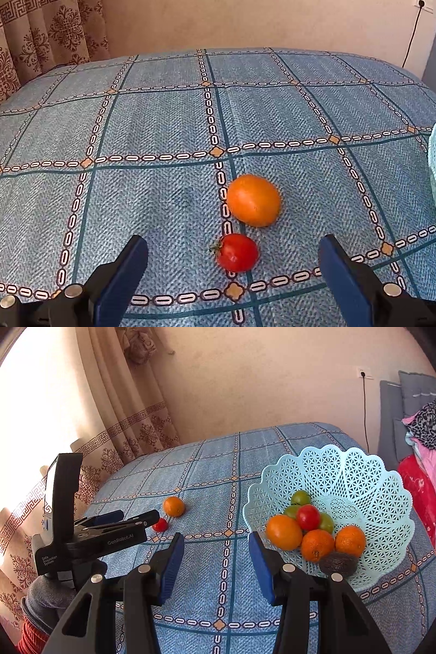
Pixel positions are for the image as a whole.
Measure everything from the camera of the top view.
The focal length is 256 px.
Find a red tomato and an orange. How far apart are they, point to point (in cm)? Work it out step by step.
Red tomato: pixel (237, 252), depth ≈ 15.6 cm
Orange: pixel (253, 201), depth ≈ 17.5 cm
Gap in the image plane ≈ 3.3 cm
Depth gap = 17.5 - 15.6 = 1.9 cm
Distance = sqrt(gap in the image plane^2 + depth gap^2) = sqrt(3.3^2 + 1.9^2) = 3.8 cm
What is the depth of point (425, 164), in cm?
23.9
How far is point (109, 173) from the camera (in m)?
0.212
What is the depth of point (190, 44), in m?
0.993
